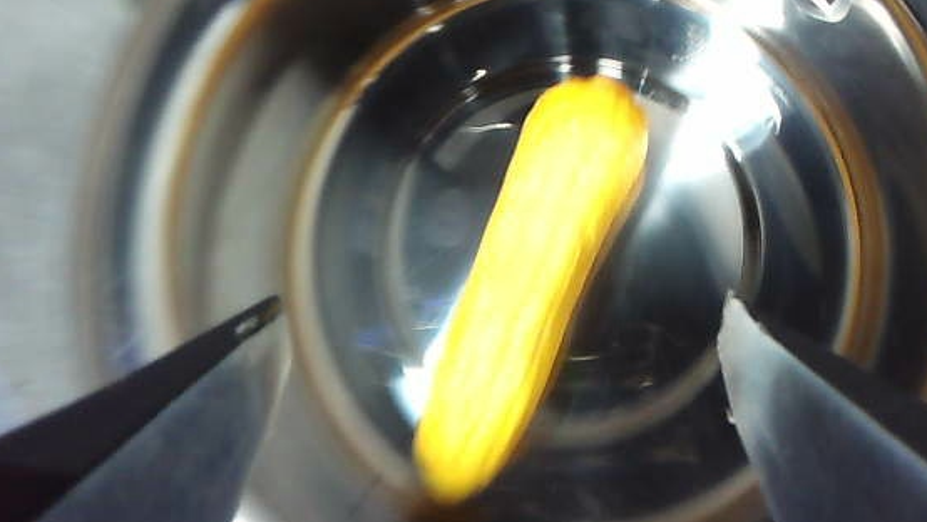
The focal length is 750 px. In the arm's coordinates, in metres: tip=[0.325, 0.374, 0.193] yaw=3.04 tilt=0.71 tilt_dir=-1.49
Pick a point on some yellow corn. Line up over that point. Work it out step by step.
Yellow corn: pixel (534, 273)
Where the gripper would land: (545, 356)
Error right in the picture ≈ -0.002 m
Error up in the picture ≈ 0.023 m
Picture right, in the arm's axes = (cos(yaw), sin(yaw)) = (cos(3.04), sin(3.04)) = (-0.995, 0.101)
Picture up, in the arm's axes = (-sin(yaw), cos(yaw)) = (-0.101, -0.995)
Move = error right × picture right + error up × picture up = -0.002 × (-0.995, 0.101) + 0.023 × (-0.101, -0.995) = (0.000, -0.023) m
New position = tip + move = (0.325, 0.374) + (0.000, -0.023) = (0.325, 0.351) m
Length of the move = √(0.000² + (-0.023)²) = 0.023 m
Lined up to begin with (within 0.02 m)? 0.023 ≥ 0.02, so no
